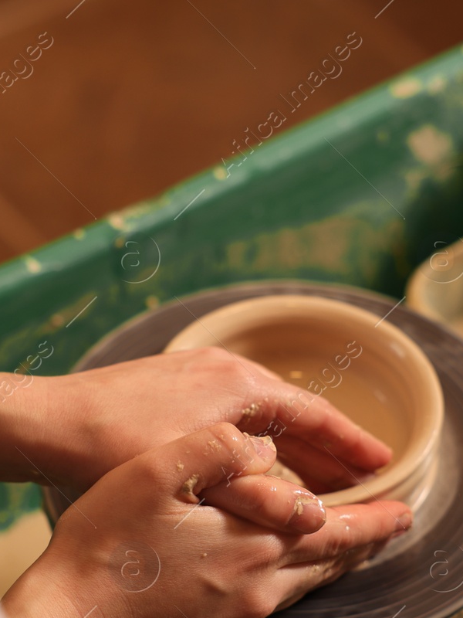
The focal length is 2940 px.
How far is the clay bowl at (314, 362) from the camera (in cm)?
145.7
